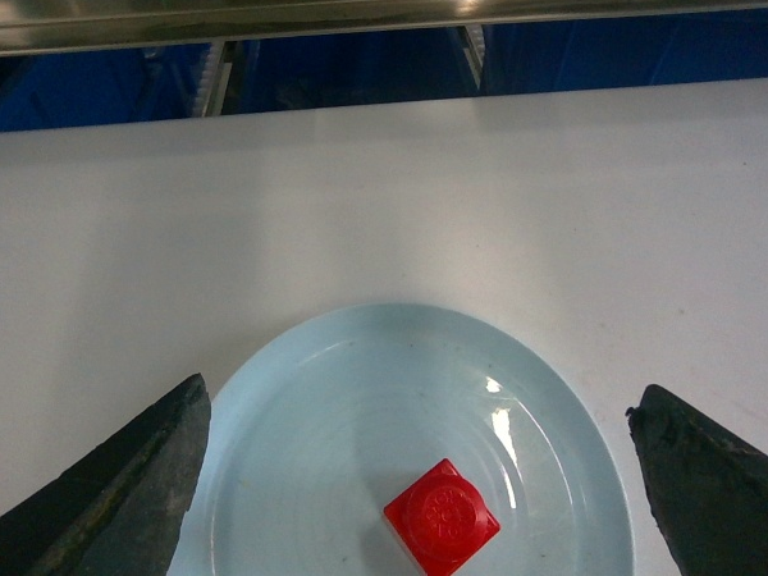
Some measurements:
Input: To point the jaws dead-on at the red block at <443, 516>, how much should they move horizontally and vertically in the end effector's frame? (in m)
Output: The sideways and vertical offset from the gripper's axis to the red block at <443, 516> is 0.013 metres to the right and 0.078 metres down.
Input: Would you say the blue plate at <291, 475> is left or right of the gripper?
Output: Left for the blue plate at <291, 475>.
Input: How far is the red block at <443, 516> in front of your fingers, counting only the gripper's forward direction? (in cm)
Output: Still 2.9 centimetres.
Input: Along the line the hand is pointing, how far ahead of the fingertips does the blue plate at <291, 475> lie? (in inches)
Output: 2.9 inches.
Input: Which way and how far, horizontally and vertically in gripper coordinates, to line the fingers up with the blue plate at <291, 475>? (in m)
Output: You'd move 0.047 metres to the left and 0.114 metres down.
